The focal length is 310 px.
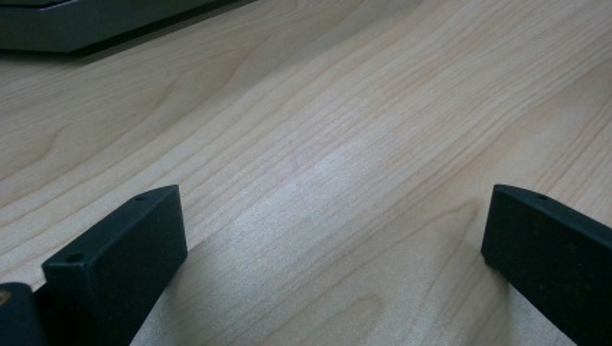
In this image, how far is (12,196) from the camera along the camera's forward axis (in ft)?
0.33

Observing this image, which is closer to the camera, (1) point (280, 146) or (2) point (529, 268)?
(2) point (529, 268)

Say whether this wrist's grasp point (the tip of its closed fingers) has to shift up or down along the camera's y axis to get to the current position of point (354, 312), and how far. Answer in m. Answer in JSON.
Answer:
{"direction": "down", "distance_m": 0.028}

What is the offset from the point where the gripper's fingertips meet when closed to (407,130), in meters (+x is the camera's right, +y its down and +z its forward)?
(0.029, -0.024, 0.005)

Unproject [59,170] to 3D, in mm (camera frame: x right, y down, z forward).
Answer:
(-85, -1, 107)

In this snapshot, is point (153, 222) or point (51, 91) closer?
point (153, 222)

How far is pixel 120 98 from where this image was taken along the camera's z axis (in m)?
0.13

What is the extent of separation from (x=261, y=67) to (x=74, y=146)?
8.0cm

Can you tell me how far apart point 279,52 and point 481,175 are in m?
0.10

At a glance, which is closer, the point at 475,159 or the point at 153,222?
the point at 153,222

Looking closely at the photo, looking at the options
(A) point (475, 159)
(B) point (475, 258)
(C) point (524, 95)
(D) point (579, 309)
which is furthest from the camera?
(C) point (524, 95)

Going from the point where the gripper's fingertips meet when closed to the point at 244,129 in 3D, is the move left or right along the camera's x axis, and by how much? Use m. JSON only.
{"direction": "left", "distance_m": 0.033}

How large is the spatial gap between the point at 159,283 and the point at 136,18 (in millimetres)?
127

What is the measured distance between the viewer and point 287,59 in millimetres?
144

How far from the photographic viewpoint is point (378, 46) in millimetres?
150

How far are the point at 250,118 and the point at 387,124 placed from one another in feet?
0.17

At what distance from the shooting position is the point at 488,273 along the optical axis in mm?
86

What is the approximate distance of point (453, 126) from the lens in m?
0.12

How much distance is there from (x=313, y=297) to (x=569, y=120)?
121 mm

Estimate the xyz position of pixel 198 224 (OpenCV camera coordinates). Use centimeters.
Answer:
(-3.3, 1.5, 9.5)

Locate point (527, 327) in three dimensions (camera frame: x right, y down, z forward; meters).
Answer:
(0.055, 0.038, 0.077)

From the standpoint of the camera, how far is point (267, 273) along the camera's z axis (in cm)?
8.6

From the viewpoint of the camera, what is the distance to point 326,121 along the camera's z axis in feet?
0.39

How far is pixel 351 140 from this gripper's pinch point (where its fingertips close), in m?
0.02

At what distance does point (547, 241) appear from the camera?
0.06m

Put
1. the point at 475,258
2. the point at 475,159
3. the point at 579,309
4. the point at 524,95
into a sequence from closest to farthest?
the point at 579,309 → the point at 475,258 → the point at 475,159 → the point at 524,95

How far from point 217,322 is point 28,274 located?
5.6cm
